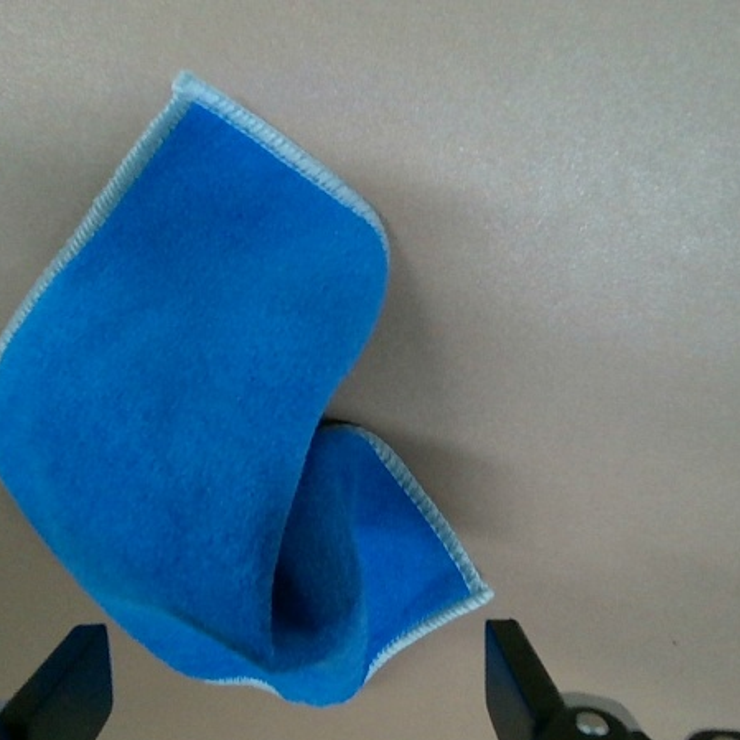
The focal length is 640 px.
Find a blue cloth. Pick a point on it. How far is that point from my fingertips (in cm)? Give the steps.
Where the fingertips would meet: at (299, 630), depth ≈ 16.4 cm
Blue cloth: at (206, 478), depth ≈ 15.5 cm
Ahead = object depth − fingertip depth = 15.5 − 16.4 = -0.9 cm
Right of the fingertips ≈ -2.2 cm
Down from the fingertips ≈ -4.0 cm
Total distance = √(ahead² + right² + down²) = √((-0.9)² + (-2.2)² + (-4.0)²) = 4.7 cm
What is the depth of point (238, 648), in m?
0.150
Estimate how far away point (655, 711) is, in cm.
23.9
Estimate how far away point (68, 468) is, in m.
0.179
